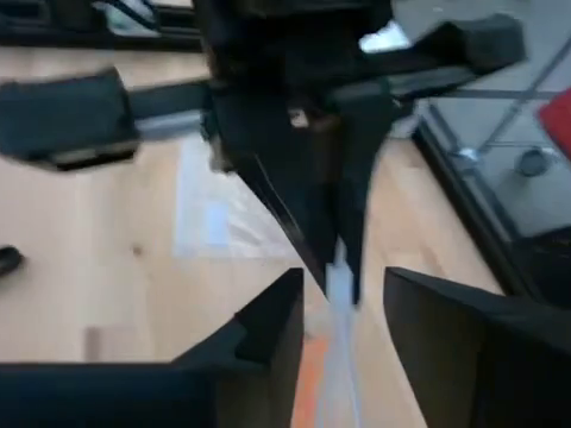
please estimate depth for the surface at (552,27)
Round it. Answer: 107 in
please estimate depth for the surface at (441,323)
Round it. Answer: 3 in
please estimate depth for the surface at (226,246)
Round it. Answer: 13 in
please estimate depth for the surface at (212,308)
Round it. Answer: 12 in
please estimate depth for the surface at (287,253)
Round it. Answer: 13 in
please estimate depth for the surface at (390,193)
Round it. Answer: 16 in
